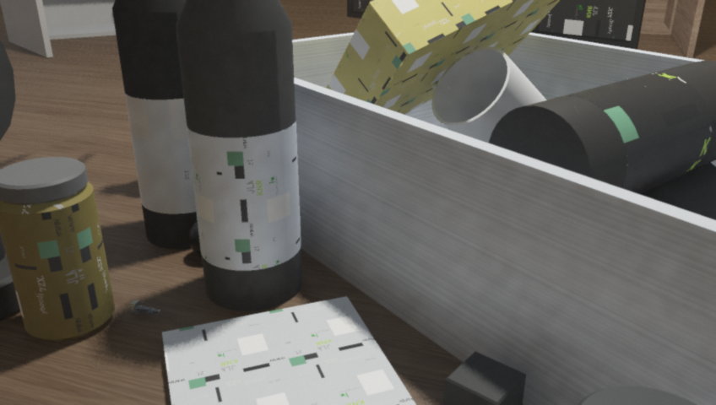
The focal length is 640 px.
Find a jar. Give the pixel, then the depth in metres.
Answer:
[55,247], 0.468 metres

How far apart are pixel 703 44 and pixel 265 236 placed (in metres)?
1.633

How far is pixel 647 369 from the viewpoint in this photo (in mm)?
351

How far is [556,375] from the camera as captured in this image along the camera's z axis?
40.6 centimetres

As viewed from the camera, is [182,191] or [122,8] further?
[182,191]

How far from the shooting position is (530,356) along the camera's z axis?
1.381 ft

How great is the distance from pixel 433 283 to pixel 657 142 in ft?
0.618

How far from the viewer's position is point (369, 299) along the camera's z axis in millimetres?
560

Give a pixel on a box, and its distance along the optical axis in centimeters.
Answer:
(425, 45), 55.4 centimeters

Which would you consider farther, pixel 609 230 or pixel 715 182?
pixel 715 182

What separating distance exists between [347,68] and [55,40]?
146.2 cm

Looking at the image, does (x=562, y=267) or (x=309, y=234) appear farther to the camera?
(x=309, y=234)

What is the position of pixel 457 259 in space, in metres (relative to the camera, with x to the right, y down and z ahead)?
(0.071, 0.041, 0.456)

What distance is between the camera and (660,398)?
0.867 feet

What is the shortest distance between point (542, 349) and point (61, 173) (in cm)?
36.3

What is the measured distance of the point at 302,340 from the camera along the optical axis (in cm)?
48.6

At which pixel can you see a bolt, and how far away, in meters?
(138, 308), 0.534 meters

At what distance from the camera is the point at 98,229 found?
0.500 m

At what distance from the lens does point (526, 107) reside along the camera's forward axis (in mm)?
431

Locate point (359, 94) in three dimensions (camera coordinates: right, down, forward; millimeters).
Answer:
(1, -107, 633)
